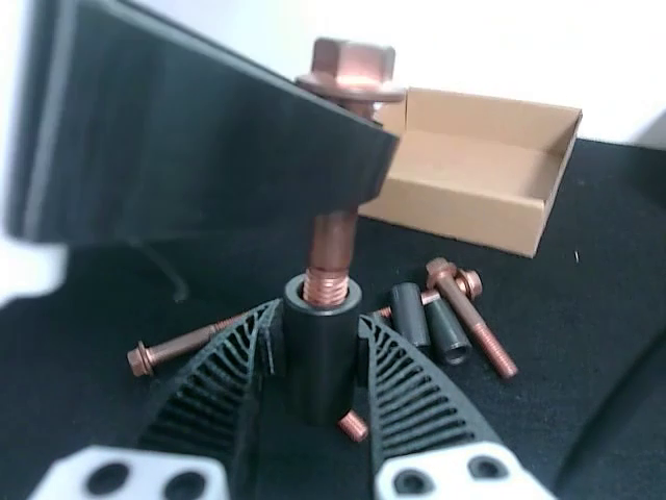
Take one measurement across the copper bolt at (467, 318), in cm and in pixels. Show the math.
Real span ≈ 7.4 cm
Opposite edges: (431, 260), (503, 377)
Span in pixels = √((503 - 431)² + (377 - 260)²) = 137 px
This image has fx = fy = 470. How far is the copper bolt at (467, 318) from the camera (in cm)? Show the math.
Depth = focal length × real span / span in pixels = 470 × 7.4 / 137 = 25.4 cm
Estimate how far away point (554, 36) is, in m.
0.385
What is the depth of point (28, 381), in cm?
25.8
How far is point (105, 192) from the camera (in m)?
0.053
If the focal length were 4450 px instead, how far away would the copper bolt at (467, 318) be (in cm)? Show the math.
Depth = focal length × real span / span in pixels = 4450 × 7.4 / 137 = 240.4 cm
